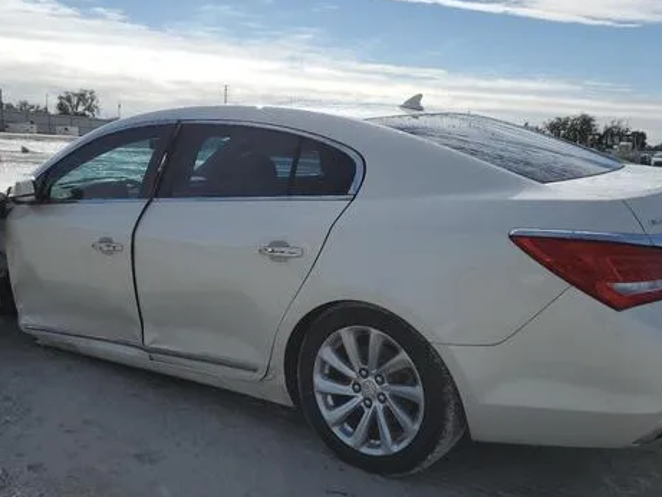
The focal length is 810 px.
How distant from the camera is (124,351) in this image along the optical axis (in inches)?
171

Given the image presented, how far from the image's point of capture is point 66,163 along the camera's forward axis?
4.76 metres

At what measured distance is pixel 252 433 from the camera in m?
3.87

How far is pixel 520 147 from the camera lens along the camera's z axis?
3.84 m

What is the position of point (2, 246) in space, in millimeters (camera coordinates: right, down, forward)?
(-2072, -13, 5054)

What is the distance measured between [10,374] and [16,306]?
591mm

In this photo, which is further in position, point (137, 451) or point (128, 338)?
point (128, 338)

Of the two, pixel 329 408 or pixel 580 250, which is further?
pixel 329 408

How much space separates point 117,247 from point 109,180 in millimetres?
507

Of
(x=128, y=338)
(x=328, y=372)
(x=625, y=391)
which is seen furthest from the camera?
(x=128, y=338)

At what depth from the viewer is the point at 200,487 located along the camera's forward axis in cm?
328

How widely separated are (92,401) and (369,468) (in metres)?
1.61

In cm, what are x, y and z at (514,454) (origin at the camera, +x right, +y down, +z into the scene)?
(86, 96, 373)

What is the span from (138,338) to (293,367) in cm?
102

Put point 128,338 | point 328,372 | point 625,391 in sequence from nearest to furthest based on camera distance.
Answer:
point 625,391 → point 328,372 → point 128,338

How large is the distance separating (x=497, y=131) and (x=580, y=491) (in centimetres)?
180

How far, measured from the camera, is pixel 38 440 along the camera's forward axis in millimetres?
3686

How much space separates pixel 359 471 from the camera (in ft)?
11.4

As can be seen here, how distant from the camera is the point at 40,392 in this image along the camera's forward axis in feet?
14.0

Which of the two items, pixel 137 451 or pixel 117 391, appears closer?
pixel 137 451

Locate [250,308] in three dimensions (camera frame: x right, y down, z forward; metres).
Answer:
(-0.37, 0.27, 3.70)

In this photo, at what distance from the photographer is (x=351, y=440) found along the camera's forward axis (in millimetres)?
3481

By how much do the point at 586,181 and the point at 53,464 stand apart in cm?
258
